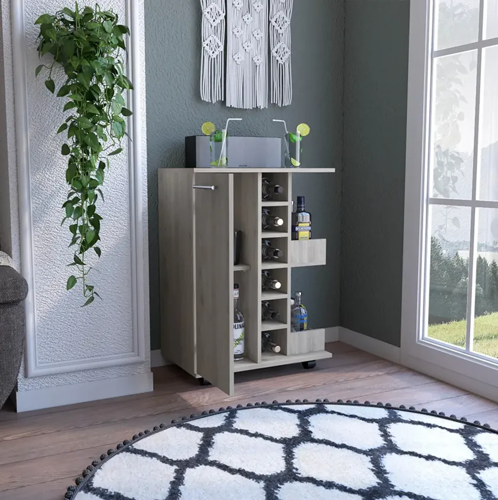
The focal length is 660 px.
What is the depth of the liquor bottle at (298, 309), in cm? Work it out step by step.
Edges: (299, 291), (299, 331)
Physical size ≈ 17.6 cm
Apparent size = 331 − 291 = 40 px
Depth = focal length × physical size ÷ apparent size = 660 × 17.6 ÷ 40 = 290.4 cm
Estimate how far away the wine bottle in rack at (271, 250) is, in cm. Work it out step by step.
Edges: (263, 239), (263, 260)
Physical size ≈ 9.3 cm
Apparent size = 260 − 239 = 21 px
Depth = focal length × physical size ÷ apparent size = 660 × 9.3 ÷ 21 = 292.3 cm
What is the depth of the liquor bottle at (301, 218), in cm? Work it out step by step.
Edges: (301, 196), (301, 240)
Physical size ≈ 19.0 cm
Apparent size = 240 − 196 = 44 px
Depth = focal length × physical size ÷ apparent size = 660 × 19.0 ÷ 44 = 285.0 cm
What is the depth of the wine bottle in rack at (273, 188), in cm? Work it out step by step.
Edges: (265, 177), (265, 200)
Physical size ≈ 9.6 cm
Apparent size = 200 − 177 = 23 px
Depth = focal length × physical size ÷ apparent size = 660 × 9.6 ÷ 23 = 275.5 cm
